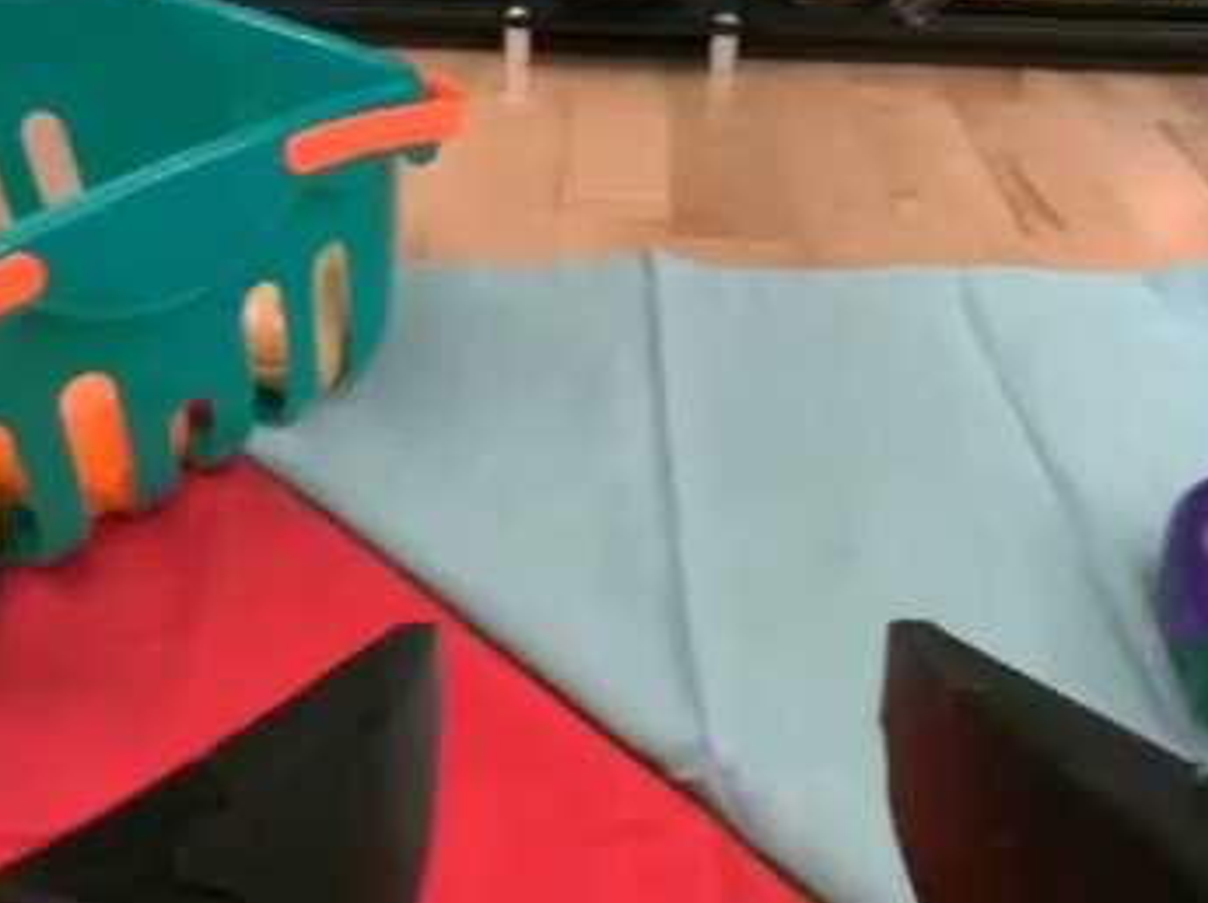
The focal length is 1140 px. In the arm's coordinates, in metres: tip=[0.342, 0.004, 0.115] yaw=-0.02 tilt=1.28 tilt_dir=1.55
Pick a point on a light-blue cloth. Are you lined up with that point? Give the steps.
Light-blue cloth: at (698, 467)
Spot straight below the gripper: below the image
Error right in the image ≈ 0.029 m
Error up in the image ≈ 0.187 m
Image right, in the arm's axes = (cos(yaw), sin(yaw)) = (cos(-0.02), sin(-0.02)) = (1.000, -0.020)
Image up, in the arm's axes = (-sin(yaw), cos(yaw)) = (0.020, 1.000)
Move = error right × image right + error up × image up = 0.029 × (1.000, -0.020) + 0.187 × (0.020, 1.000) = (0.033, 0.186) m
Target = tip + move = (0.342, 0.004) + (0.033, 0.186) = (0.375, 0.190) m
Length of the move = √(0.033² + 0.186²) = 0.189 m
Lined up (within 0.02 m)? 0.189 ≥ 0.02, so no
